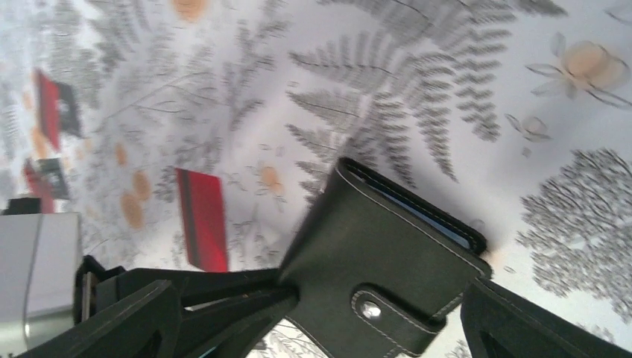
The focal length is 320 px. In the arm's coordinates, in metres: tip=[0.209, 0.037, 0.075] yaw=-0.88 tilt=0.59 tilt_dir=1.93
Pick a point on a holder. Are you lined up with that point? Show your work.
Holder: pixel (387, 254)
Where the gripper would land: (389, 234)
Offset right in the image ~ -0.001 m
Offset up in the image ~ -0.011 m
Image right, in the arm's axes = (cos(yaw), sin(yaw)) = (cos(-0.88), sin(-0.88)) = (0.637, -0.771)
Image up, in the arm's axes = (-sin(yaw), cos(yaw)) = (0.771, 0.637)
Move = offset right * image right + offset up * image up = -0.001 * (0.637, -0.771) + (-0.011) * (0.771, 0.637) = (-0.009, -0.006) m
New position = tip + move = (0.209, 0.037) + (-0.009, -0.006) = (0.200, 0.031) m
Distance to move = sqrt((-0.009)**2 + (-0.006)**2) = 0.011 m
Lined up (within 0.02 m)? 0.011 < 0.02, so yes
